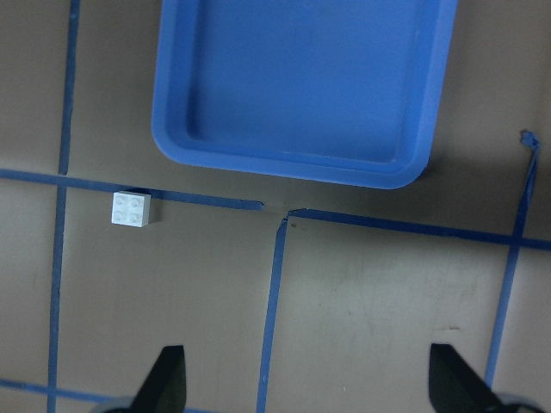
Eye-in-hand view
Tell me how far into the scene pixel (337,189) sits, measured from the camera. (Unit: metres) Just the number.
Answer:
0.396
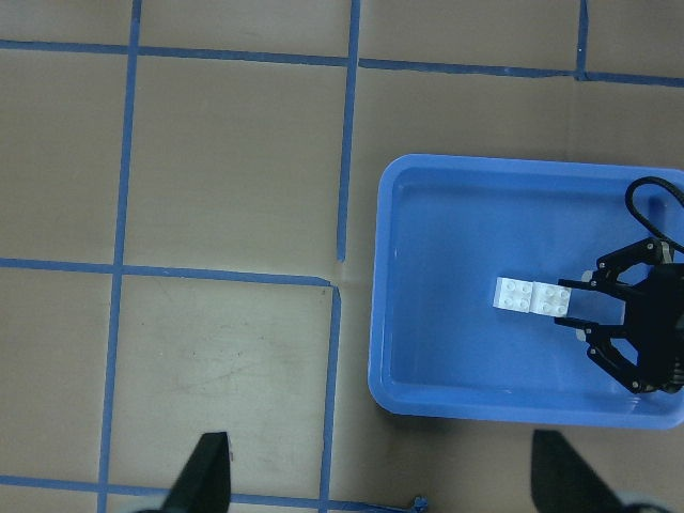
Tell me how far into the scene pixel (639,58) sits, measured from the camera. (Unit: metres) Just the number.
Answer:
0.534
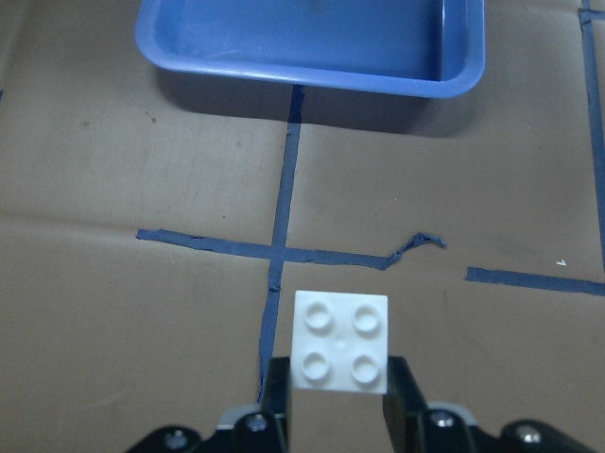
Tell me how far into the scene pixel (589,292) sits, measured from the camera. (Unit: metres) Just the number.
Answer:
0.309
